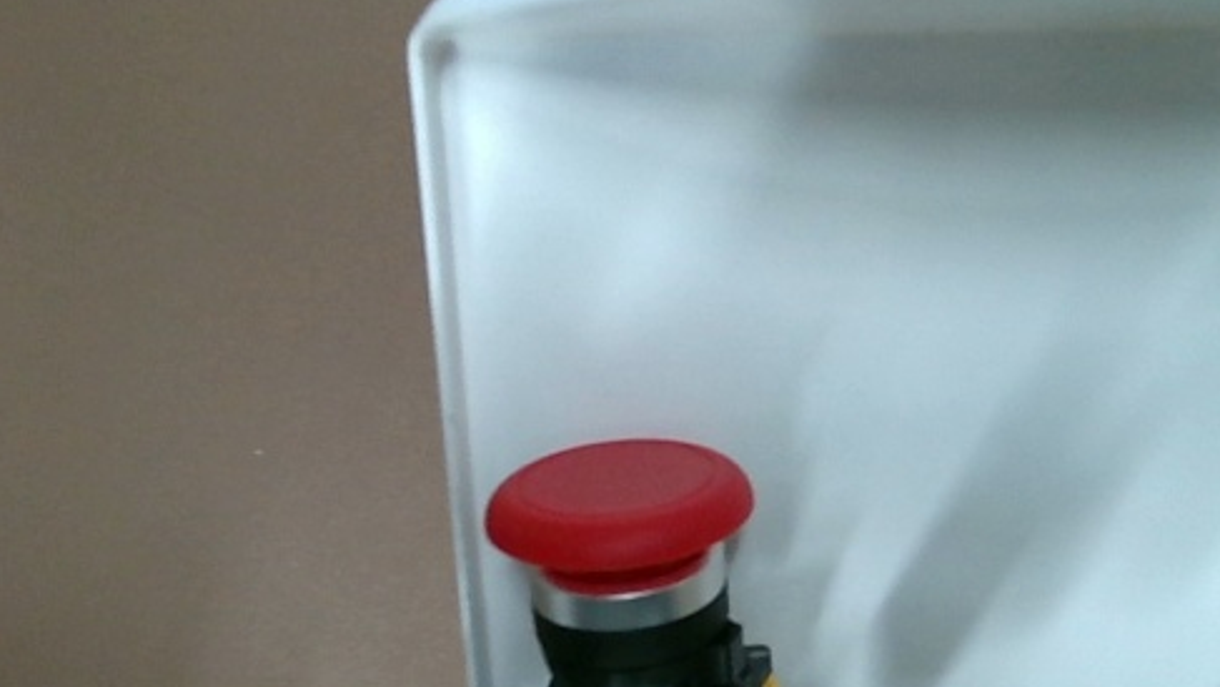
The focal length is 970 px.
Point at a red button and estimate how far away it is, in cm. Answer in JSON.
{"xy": [617, 517], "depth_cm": 15.3}
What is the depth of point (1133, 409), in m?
0.185
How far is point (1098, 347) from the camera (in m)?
0.182
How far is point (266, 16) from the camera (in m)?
0.280
